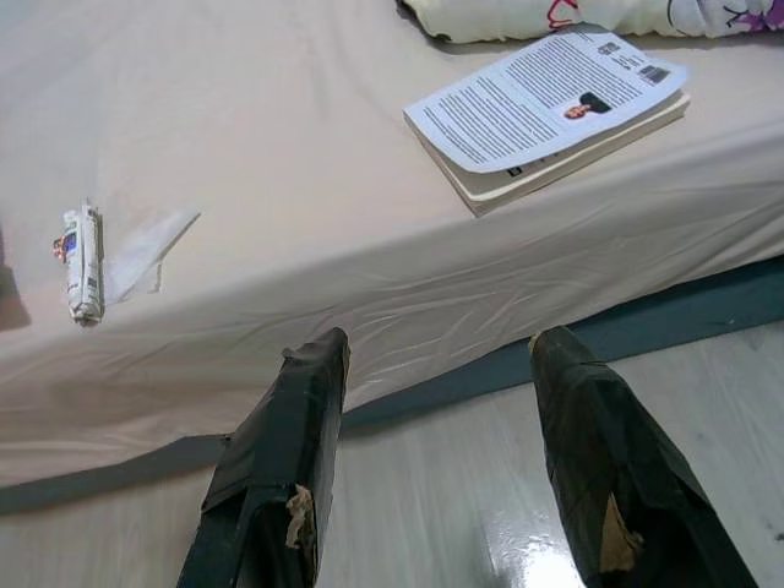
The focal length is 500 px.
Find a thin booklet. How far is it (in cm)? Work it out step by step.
Pixel: (578, 94)
Edge pixels: (439, 164), (652, 58)
Size in the image = sqrt((652 - 439)**2 + (164 - 58)**2) = 238 px
Real size ~ 20.1 cm
Distance from the camera = focal length * real size / size in the image = 500 * 20.1 / 238 = 42.2 cm
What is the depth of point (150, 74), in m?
0.635
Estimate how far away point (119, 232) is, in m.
0.486
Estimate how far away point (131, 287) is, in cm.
45.2
